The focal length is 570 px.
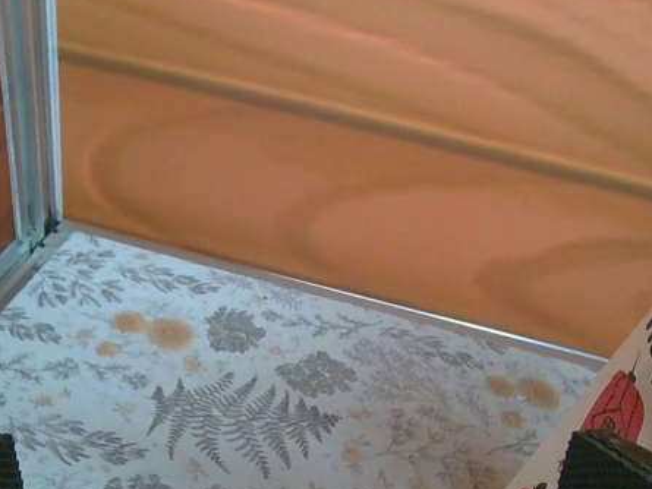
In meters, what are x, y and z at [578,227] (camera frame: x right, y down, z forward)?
(0.253, -0.016, 0.596)

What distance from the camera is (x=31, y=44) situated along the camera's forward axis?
512mm

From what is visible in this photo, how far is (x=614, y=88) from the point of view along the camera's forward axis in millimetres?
524

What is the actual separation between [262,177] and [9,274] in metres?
0.28

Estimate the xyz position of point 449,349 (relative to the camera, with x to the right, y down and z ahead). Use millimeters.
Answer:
(123, 106, 587)

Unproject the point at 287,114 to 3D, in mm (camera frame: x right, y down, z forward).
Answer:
(-38, -126, 559)

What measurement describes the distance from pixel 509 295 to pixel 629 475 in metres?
0.59

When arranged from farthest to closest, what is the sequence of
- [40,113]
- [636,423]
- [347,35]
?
[40,113]
[347,35]
[636,423]

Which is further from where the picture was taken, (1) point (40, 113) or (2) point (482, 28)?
(1) point (40, 113)

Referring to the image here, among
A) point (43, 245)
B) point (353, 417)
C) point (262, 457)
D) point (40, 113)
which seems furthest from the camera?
point (43, 245)

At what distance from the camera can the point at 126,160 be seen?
599mm

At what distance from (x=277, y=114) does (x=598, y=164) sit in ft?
1.01

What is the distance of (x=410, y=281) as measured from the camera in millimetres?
646

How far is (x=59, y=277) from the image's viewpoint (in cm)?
53.5

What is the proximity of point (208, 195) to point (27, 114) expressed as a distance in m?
0.20

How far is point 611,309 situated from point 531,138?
224 mm

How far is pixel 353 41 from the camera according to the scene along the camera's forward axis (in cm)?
51.8

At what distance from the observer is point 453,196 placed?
0.59 meters

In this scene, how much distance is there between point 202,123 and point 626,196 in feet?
1.38

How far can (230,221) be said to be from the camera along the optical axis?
0.63 metres

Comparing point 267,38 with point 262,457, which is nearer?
point 262,457

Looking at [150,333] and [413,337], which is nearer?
[150,333]

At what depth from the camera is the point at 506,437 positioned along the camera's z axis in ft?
1.67
